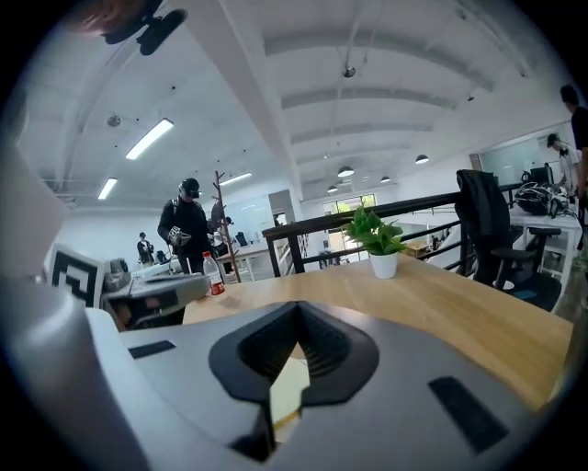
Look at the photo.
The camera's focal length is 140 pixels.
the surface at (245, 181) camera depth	5.25 m
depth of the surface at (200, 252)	1.34 m
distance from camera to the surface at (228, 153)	3.81 m
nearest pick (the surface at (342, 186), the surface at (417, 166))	The surface at (417, 166)
